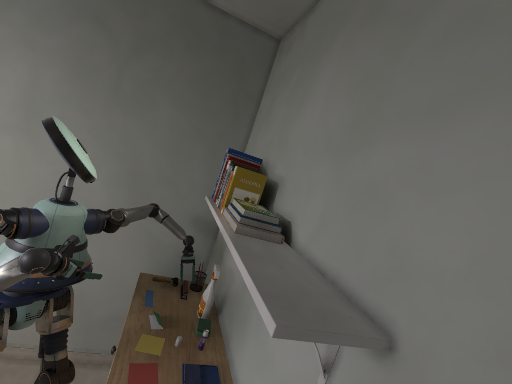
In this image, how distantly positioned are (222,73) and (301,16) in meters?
0.60

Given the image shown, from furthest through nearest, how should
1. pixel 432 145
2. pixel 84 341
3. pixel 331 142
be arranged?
pixel 84 341
pixel 331 142
pixel 432 145

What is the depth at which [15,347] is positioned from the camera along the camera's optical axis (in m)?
1.72

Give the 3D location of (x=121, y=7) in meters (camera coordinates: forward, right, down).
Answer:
(1.568, -0.804, -1.102)

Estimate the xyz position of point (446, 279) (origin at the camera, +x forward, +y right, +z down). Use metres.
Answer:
(0.422, 0.306, 0.141)

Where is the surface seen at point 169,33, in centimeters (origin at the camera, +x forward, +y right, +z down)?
(166.1, -54.7, -100.3)

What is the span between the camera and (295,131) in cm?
116.0

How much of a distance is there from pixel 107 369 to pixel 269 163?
6.155 ft

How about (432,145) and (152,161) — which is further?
(152,161)

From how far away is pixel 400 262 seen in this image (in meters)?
0.51

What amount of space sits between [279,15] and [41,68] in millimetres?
1423

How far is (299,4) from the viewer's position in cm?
142.6

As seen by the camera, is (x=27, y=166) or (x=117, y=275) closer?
(x=27, y=166)

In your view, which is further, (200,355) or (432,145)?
(200,355)

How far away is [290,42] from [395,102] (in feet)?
4.00

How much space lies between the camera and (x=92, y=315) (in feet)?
5.98

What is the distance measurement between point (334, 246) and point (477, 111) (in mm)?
414

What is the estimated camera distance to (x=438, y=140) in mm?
504

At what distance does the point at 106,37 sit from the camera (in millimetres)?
1573

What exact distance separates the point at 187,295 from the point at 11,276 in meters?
0.95

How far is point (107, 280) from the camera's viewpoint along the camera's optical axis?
5.941ft

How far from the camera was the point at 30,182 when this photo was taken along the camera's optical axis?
1591mm

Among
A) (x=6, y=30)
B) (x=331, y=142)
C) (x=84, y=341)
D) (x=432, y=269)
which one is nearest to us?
(x=432, y=269)
